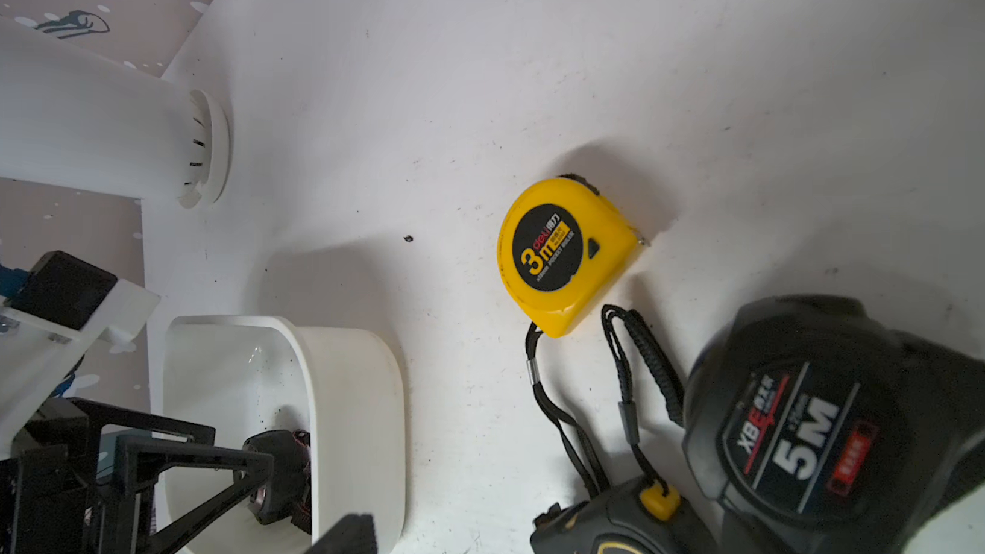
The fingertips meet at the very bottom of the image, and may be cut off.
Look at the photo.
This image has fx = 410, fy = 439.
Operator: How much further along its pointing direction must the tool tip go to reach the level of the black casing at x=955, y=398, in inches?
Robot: 0.7 in.
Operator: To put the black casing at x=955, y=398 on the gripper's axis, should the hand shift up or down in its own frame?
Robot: Up.
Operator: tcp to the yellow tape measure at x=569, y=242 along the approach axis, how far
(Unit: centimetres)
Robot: 9.9 cm.
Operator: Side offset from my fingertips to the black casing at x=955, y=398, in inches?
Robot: 3.9 in right.
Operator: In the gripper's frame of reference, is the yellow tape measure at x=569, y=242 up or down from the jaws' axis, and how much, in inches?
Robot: 1.3 in up.
